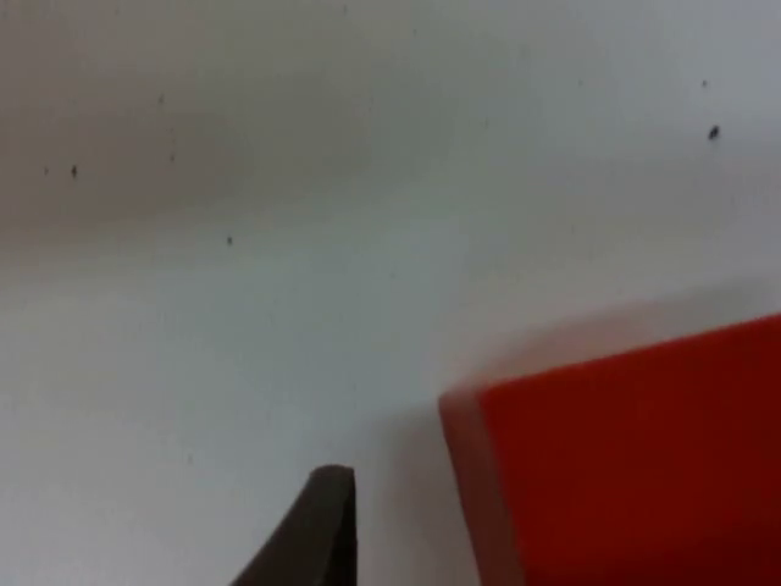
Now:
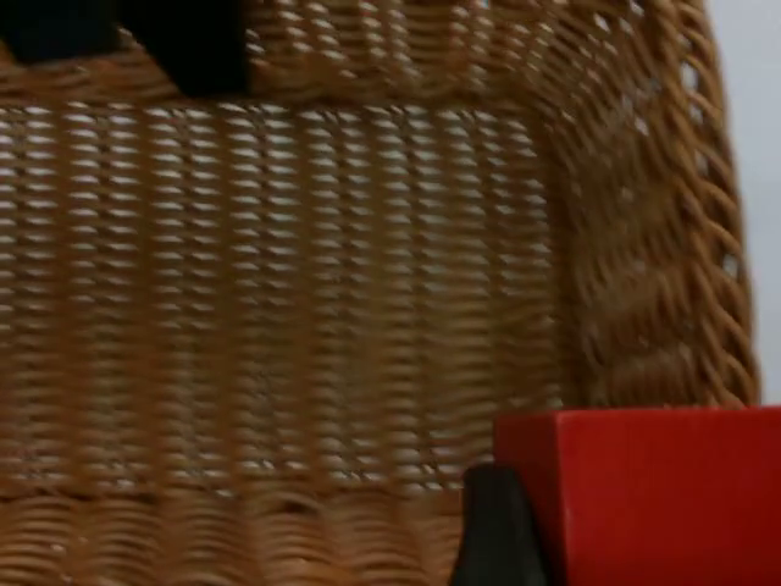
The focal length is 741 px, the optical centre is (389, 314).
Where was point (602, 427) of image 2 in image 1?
moved
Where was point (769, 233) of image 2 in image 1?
out of view
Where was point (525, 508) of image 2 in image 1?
on the gripper
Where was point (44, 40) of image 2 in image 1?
out of view
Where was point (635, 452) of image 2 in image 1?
moved
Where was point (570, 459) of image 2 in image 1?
moved
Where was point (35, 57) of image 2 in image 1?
moved
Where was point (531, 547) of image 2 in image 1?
on the gripper
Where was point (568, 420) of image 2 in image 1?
moved
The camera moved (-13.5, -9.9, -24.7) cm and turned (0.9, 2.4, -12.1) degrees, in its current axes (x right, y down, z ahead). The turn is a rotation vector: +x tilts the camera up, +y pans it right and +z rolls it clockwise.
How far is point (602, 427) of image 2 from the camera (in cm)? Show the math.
Match in image 1: it moved, so can't triangulate
Depth by eye ≈ 9.8 cm
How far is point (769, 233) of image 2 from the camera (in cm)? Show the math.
Match in image 1: out of view, so can't triangulate
Depth by eye ≈ 31.9 cm
